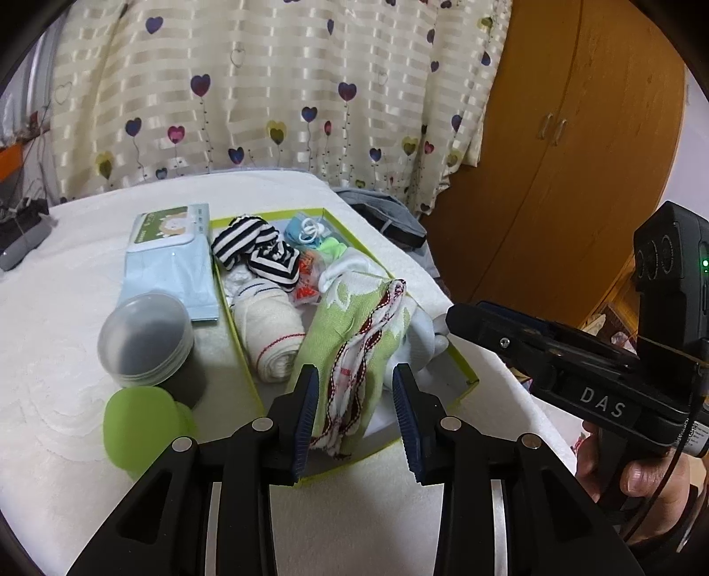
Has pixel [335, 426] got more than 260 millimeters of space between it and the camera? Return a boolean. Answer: false
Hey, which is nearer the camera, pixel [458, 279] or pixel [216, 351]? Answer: pixel [216, 351]
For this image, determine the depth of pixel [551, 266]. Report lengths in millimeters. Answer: 697 millimeters
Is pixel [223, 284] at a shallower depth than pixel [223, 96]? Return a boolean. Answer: true
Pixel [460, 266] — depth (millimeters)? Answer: 1036 millimeters
